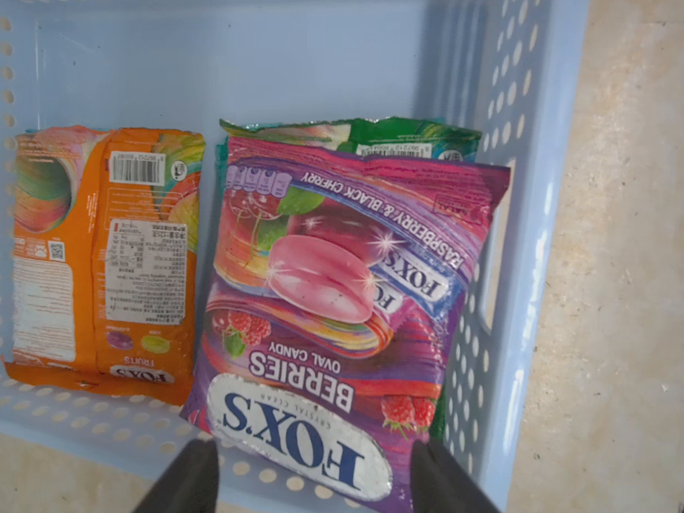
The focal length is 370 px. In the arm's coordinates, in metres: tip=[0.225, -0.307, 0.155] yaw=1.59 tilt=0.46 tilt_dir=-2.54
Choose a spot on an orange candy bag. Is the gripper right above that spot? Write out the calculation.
Orange candy bag: pixel (121, 235)
Going straight down, the gripper lands at: (345, 346)
Offset right in the picture ≈ -0.142 m
Offset up in the picture ≈ 0.041 m
Picture right, in the arm's axes = (cos(yaw), sin(yaw)) = (cos(1.59), sin(1.59)) = (-0.019, 1.000)
Picture up, in the arm's axes = (-sin(yaw), cos(yaw)) = (-1.000, -0.019)
Move = offset right * picture right + offset up * picture up = -0.142 * (-0.019, 1.000) + 0.041 * (-1.000, -0.019) = (-0.038, -0.143) m
Target = tip + move = (0.225, -0.307) + (-0.038, -0.143) = (0.187, -0.450) m
Distance to move = sqrt((-0.038)^2 + (-0.143)^2) = 0.148 m
Lined up (within 0.02 m)? 0.148 >= 0.02, so no
